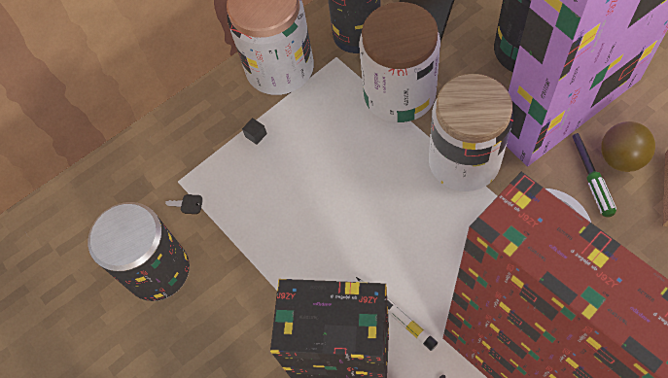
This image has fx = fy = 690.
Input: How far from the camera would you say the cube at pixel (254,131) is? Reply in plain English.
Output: The cube at pixel (254,131) sits 0.829 m from the camera.
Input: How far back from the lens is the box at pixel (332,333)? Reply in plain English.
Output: The camera sees the box at pixel (332,333) at a depth of 0.569 m.
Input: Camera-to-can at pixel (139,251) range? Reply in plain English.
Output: From where the picture was taken, the can at pixel (139,251) is about 0.674 m away.
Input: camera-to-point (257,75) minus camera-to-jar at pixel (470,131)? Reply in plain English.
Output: Seen from the camera, point (257,75) lies further off than the jar at pixel (470,131) by about 0.152 m.
